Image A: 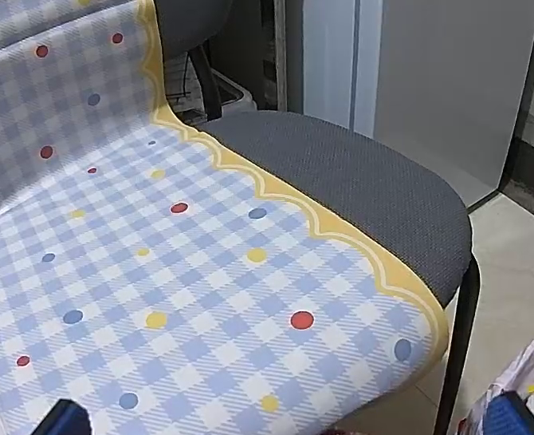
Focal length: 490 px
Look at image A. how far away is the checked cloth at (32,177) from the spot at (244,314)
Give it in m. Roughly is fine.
0.32 m.
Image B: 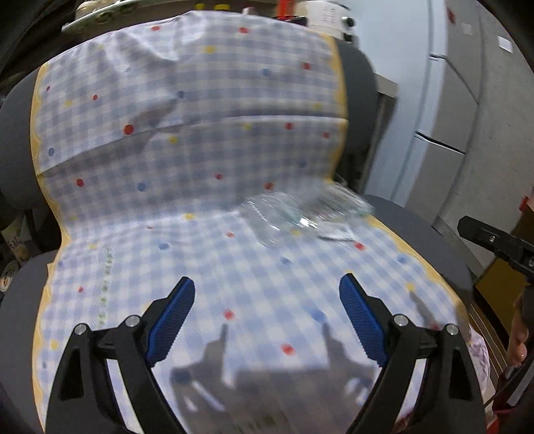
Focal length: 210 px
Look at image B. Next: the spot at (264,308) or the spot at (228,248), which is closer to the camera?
The spot at (264,308).
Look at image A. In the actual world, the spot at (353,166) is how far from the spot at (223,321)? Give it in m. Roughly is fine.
0.21 m.
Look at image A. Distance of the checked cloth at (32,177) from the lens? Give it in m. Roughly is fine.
0.50 m.
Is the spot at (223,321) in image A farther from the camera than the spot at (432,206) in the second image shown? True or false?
False.
